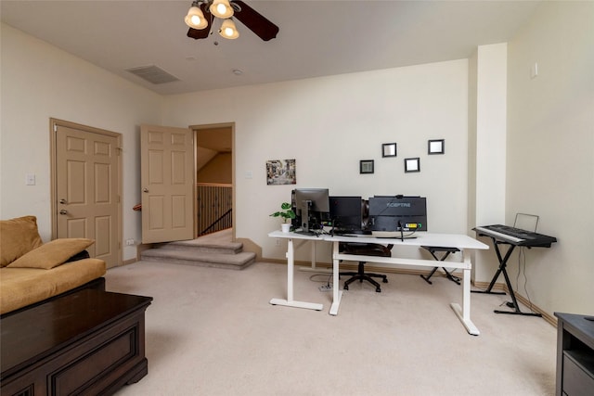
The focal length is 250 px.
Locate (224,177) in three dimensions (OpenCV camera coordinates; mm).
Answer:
(-2353, -660, 8062)

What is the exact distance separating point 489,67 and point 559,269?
2.34 m

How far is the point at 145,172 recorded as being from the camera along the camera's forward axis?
410 centimetres

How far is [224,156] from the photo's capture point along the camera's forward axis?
810 centimetres

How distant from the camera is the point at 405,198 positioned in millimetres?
2443

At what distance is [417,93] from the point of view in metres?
3.47

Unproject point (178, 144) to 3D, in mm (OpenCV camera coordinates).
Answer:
(-2067, -940, 4359)

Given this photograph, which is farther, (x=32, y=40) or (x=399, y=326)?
(x=32, y=40)

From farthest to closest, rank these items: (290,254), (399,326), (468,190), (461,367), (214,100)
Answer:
(214,100) → (468,190) → (290,254) → (399,326) → (461,367)

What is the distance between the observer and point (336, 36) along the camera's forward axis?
282 cm

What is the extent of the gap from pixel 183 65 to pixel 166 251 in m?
2.91

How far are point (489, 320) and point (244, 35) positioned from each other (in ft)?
12.4

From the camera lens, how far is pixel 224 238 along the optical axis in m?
4.73

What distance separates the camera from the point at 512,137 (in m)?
2.81

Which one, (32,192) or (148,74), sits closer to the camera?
(32,192)

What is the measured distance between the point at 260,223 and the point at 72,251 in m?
2.38

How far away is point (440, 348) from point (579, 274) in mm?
1234

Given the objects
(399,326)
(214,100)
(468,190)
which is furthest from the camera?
(214,100)

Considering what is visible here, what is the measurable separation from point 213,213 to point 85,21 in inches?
175

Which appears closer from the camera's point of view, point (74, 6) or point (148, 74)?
point (74, 6)

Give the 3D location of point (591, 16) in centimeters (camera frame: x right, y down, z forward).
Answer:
(216, -133, 183)

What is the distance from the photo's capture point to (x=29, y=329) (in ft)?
4.18

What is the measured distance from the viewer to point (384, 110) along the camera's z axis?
3.60 meters
